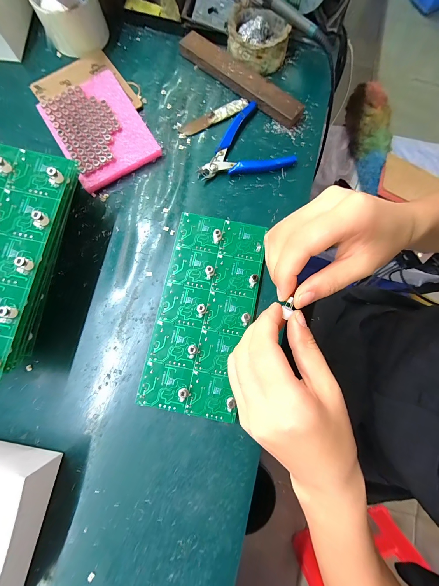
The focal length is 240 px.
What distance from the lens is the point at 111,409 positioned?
256mm

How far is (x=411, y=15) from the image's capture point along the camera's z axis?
5.620 ft

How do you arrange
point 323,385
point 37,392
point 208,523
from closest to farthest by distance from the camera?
1. point 323,385
2. point 208,523
3. point 37,392

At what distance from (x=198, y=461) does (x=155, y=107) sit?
1.482 ft

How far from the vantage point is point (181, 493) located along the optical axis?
9.32 inches

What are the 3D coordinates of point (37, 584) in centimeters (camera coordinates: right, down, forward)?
(-17.6, 28.2, 22.3)

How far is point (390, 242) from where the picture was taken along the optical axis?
0.169 meters

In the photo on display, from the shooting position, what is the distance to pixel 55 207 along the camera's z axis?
9.57 inches

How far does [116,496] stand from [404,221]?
0.357 meters

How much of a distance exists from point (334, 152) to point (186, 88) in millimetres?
583

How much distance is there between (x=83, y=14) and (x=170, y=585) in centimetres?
68.5

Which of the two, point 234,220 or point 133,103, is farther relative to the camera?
point 133,103

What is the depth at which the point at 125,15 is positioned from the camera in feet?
1.265

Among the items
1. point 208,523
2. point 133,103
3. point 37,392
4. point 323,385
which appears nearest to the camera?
point 323,385

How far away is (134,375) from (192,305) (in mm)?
99

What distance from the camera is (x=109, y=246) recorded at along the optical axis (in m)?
0.302

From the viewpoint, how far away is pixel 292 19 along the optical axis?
1.093 feet

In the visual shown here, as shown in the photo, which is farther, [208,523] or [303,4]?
[303,4]

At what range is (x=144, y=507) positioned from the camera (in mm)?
235

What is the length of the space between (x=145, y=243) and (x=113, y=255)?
0.132ft

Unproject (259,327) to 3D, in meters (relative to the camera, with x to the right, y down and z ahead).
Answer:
(0.026, 0.023, 0.156)

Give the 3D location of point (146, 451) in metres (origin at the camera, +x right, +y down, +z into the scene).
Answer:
(-0.078, 0.169, 0.250)

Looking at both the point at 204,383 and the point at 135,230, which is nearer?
the point at 204,383
